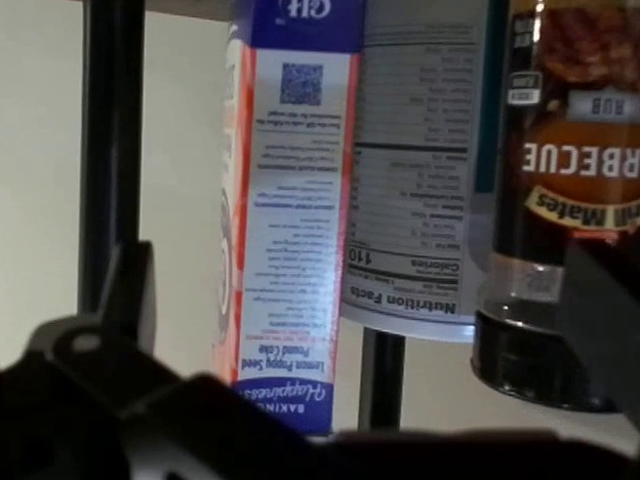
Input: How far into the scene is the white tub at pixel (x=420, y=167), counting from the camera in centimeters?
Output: 29 centimetres.
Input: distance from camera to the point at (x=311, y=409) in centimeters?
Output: 28 centimetres.
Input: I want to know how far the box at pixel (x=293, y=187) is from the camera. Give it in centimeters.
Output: 26 centimetres.
